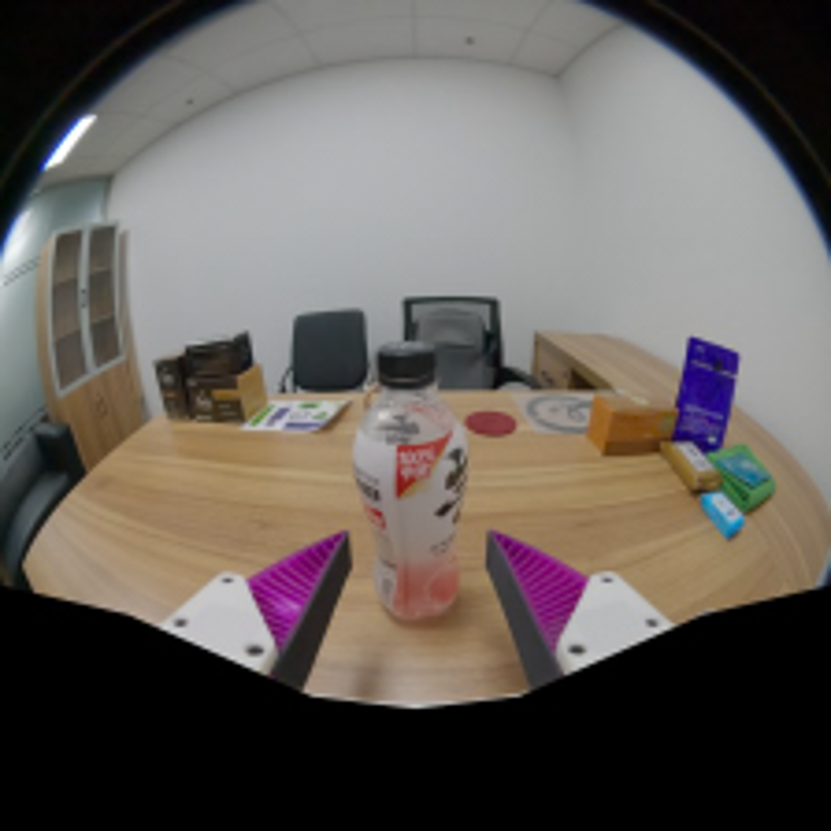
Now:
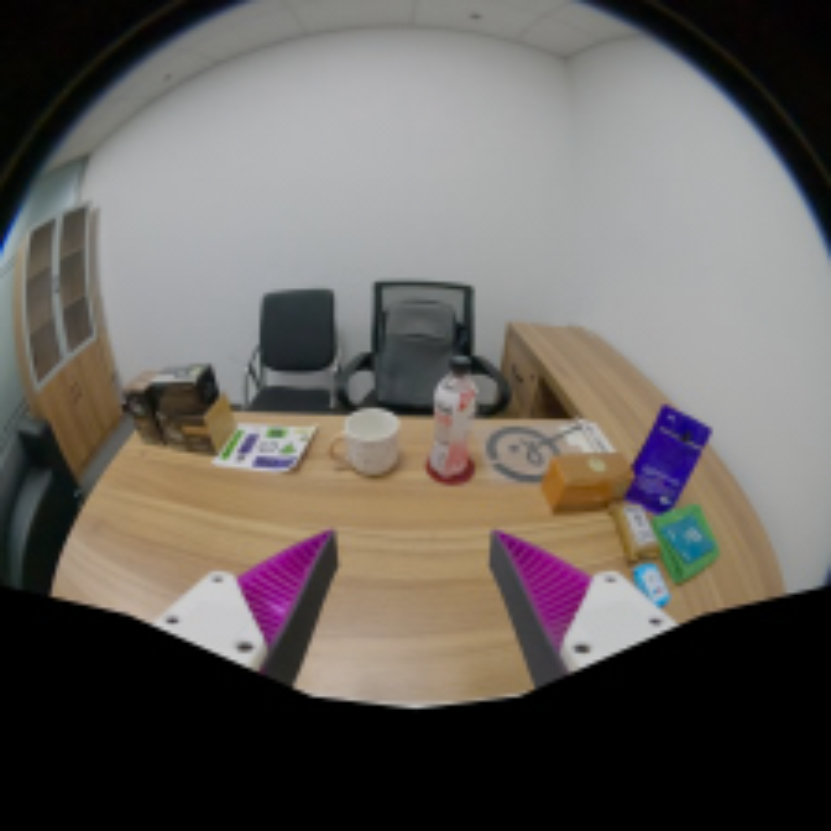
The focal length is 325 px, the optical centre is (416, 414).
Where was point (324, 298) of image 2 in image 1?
[355, 318]
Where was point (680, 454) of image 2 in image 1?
[717, 386]
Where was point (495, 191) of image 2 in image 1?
[510, 211]
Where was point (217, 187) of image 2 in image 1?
[247, 215]
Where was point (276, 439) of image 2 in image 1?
[309, 409]
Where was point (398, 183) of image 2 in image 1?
[420, 209]
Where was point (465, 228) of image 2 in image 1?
[486, 248]
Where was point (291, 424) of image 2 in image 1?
[324, 399]
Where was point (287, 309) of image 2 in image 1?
[319, 330]
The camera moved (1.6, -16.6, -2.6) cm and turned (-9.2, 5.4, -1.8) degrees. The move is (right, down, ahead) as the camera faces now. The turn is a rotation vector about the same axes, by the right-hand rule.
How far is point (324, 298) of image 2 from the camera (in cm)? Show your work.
Same point in image 1: (355, 318)
Lens distortion: too large to triangulate
Depth ≈ 137.0 cm
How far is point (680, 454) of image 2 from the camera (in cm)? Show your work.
Same point in image 1: (717, 386)
Lens distortion: too large to triangulate
Depth ≈ 42.6 cm
